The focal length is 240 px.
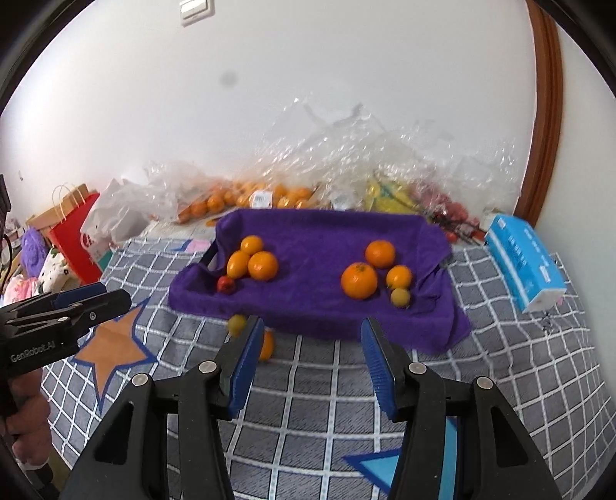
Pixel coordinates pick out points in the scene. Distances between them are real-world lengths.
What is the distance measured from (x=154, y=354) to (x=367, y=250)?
314mm

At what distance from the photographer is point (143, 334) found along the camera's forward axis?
252mm

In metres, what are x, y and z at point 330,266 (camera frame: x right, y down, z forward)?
(0.025, 0.006, 0.332)

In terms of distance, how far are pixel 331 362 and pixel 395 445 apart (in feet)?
0.364

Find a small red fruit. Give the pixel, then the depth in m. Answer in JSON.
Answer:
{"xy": [225, 285], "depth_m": 0.296}

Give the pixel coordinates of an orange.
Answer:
(266, 345)

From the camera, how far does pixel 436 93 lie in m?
0.341

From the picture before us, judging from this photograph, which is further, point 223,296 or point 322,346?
point 223,296

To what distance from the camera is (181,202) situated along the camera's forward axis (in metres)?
0.385

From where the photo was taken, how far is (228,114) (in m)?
0.431

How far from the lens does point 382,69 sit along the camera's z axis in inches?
13.13

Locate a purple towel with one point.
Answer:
(308,308)

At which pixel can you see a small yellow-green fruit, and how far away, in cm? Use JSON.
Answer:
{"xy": [400, 296], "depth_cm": 26.0}

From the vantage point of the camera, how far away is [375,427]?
0.173m

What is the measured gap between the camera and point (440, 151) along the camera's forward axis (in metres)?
0.417

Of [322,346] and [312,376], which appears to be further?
[322,346]

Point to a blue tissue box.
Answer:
(523, 261)

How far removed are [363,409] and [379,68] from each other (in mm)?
541

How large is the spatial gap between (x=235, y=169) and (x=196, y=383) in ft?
1.800

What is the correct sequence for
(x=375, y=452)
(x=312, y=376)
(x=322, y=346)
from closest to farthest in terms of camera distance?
1. (x=375, y=452)
2. (x=312, y=376)
3. (x=322, y=346)

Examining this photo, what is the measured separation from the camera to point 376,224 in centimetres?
37.4

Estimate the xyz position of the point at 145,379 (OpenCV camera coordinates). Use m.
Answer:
(-0.058, 0.041, 0.060)
